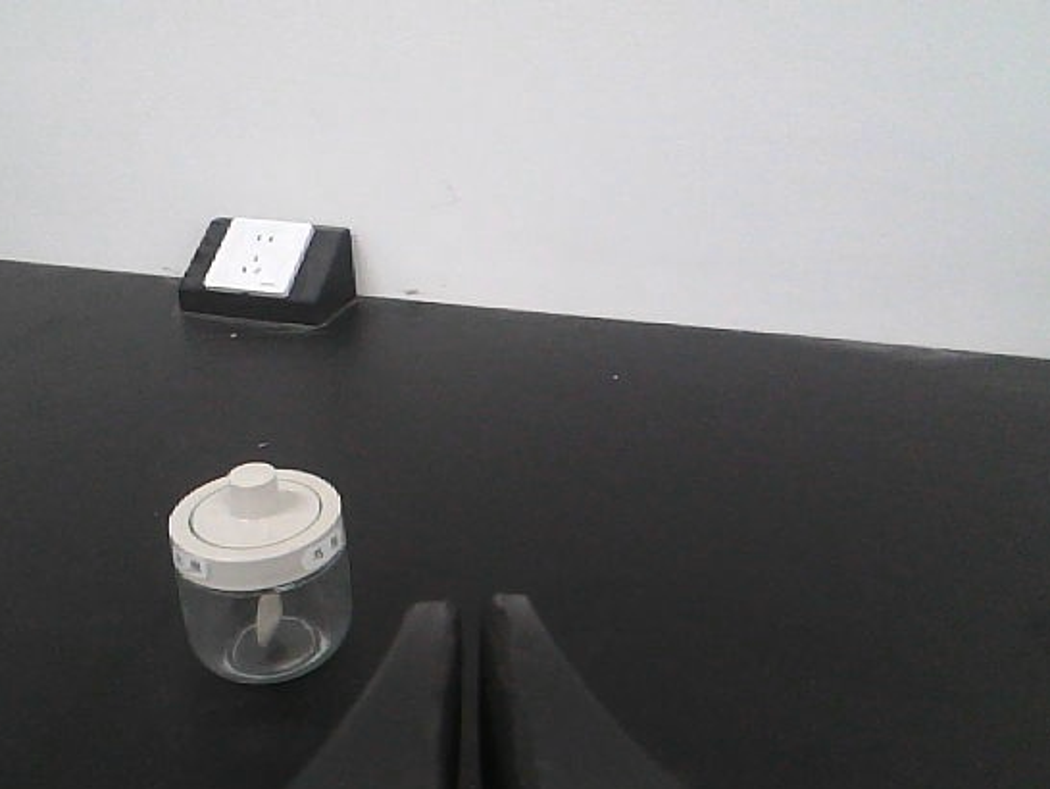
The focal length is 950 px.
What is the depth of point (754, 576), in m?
0.54
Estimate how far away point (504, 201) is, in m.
0.86
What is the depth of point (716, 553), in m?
0.56
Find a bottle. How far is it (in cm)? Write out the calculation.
Pixel: (258, 537)
Endpoints: (248, 465), (275, 681)
Apparent size = sqrt((275 - 248)**2 + (681 - 465)**2) = 218 px
Real size ~ 10.4 cm
Depth = focal length * real size / apparent size = 950 * 10.4 / 218 = 45.3 cm
